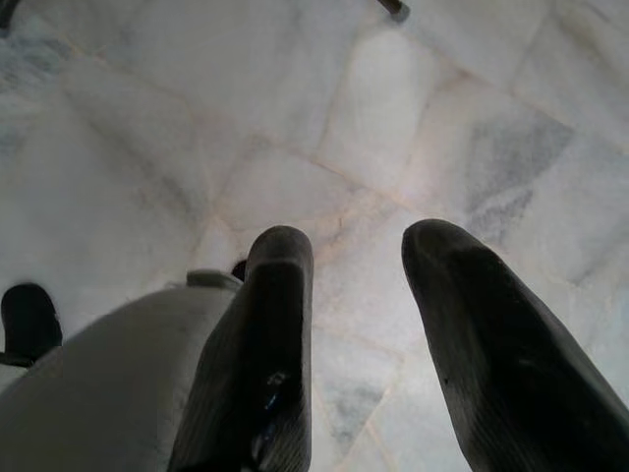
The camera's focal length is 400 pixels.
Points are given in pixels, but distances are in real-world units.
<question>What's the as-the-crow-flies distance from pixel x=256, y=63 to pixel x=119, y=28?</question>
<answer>Approx. 0.222 m.</answer>
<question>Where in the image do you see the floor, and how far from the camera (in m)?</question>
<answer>x=198, y=117, 0.636 m</answer>
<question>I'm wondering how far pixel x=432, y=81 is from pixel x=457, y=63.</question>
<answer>Approx. 0.055 m.</answer>
